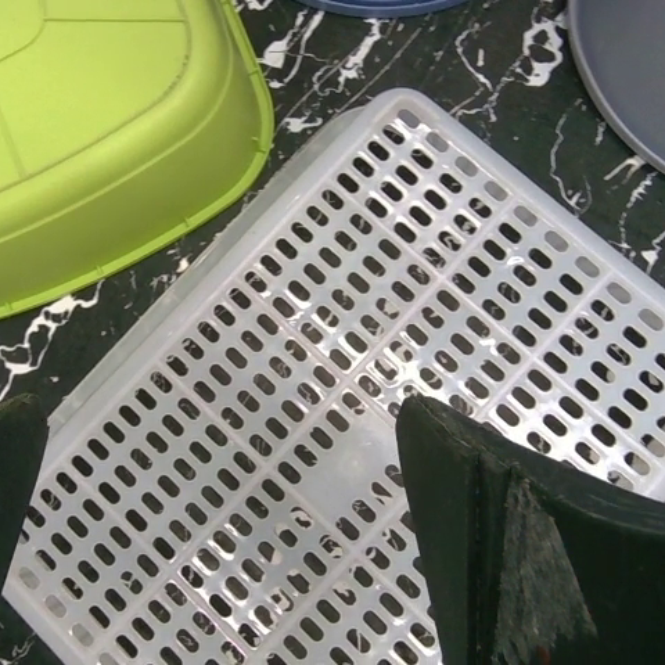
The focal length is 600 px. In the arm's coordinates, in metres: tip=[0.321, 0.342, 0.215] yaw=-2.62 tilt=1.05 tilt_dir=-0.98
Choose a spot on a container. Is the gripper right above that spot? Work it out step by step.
Container: pixel (13, 137)
Spot straight below the gripper: (256, 419)
Error right in the image ≈ -0.119 m
Error up in the image ≈ 0.138 m
Image right, in the arm's axes = (cos(yaw), sin(yaw)) = (cos(-2.62), sin(-2.62)) = (-0.867, -0.498)
Image up, in the arm's axes = (-sin(yaw), cos(yaw)) = (0.498, -0.867)
Move = error right × image right + error up × image up = -0.119 × (-0.867, -0.498) + 0.138 × (0.498, -0.867) = (0.172, -0.060) m
Target = tip + move = (0.321, 0.342) + (0.172, -0.060) = (0.493, 0.282) m
Distance to move = √(0.172² + (-0.060)²) = 0.182 m
Lined up (within 0.02 m)? 0.182 ≥ 0.02, so no
